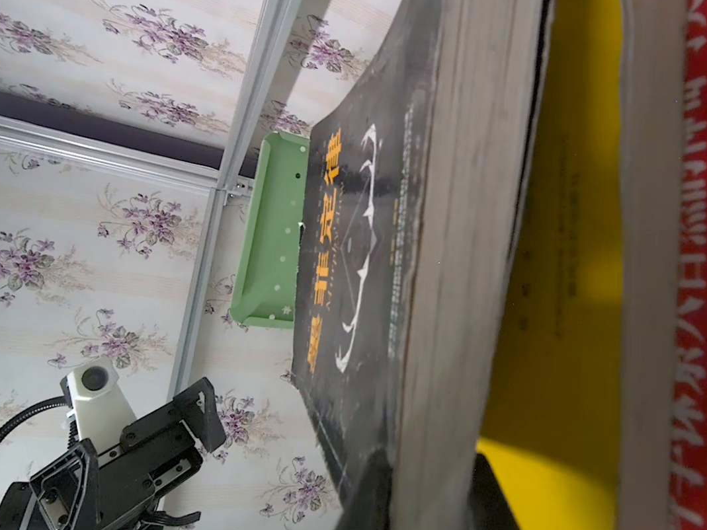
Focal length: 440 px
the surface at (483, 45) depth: 7 cm
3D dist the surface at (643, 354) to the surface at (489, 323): 3 cm
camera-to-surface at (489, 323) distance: 8 cm
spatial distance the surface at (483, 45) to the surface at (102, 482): 49 cm
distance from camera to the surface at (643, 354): 8 cm
